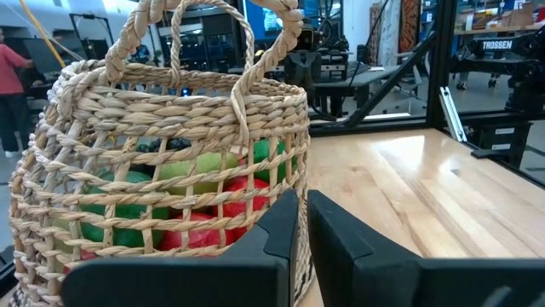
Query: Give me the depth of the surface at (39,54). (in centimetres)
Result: Roughly 363.9 cm.
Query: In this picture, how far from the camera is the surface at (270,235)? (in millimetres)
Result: Close to 68 mm.
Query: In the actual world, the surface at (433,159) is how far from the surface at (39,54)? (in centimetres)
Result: Approximately 483.9 cm.
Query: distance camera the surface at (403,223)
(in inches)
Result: It's roughly 14.1 in from the lens.
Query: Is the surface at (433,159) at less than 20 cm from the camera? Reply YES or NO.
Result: NO.
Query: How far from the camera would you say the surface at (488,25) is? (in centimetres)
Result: 414.2 cm or so.
